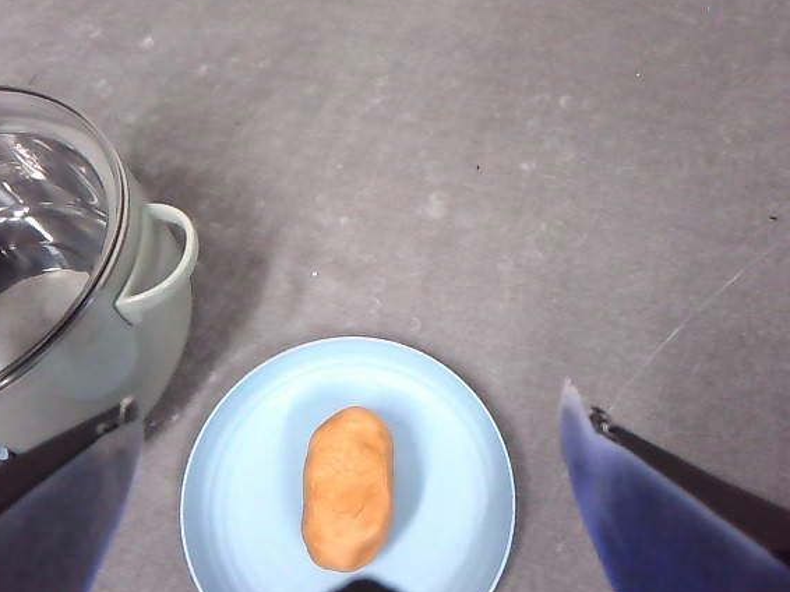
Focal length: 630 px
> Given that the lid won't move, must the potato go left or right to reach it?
Left
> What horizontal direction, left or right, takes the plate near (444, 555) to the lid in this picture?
Left
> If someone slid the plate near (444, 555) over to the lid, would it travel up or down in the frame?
Up
